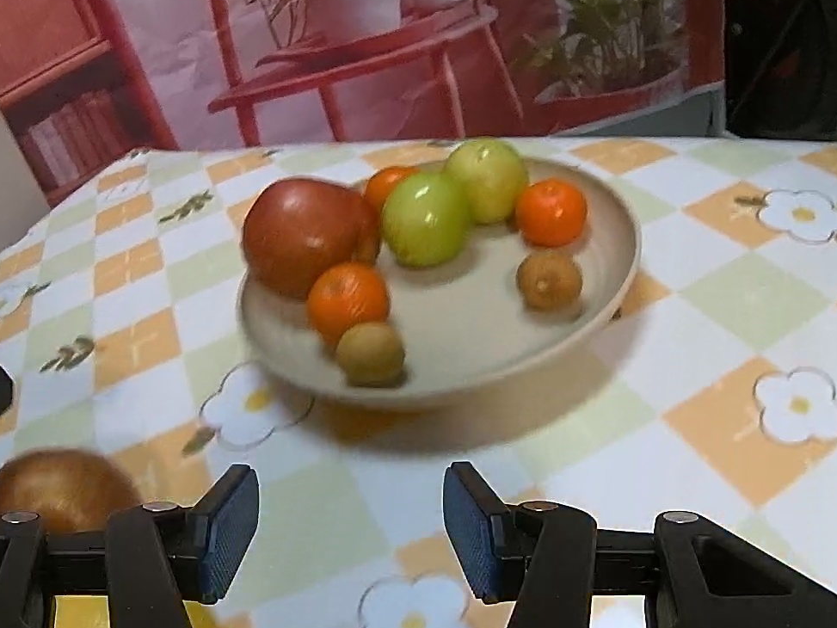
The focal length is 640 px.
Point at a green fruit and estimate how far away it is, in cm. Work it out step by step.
Position in the image: (492, 174)
Edges: (468, 141), (512, 212)
Apparent size = √((512 − 468)² + (212 − 141)²) = 84 px
Real size ≈ 4.5 cm
Depth = focal length × real size ÷ apparent size = 640 × 4.5 ÷ 84 = 34.3 cm
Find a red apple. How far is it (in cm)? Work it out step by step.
Position in the image: (301, 228)
Edges: (247, 262), (366, 201)
Apparent size = √((366 − 247)² + (262 − 201)²) = 134 px
Real size ≈ 6.6 cm
Depth = focal length × real size ÷ apparent size = 640 × 6.6 ÷ 134 = 31.5 cm
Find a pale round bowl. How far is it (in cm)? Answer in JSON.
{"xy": [468, 333], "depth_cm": 28.2}
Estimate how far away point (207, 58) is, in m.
0.82
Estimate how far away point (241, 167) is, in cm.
53.7
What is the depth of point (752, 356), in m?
0.22
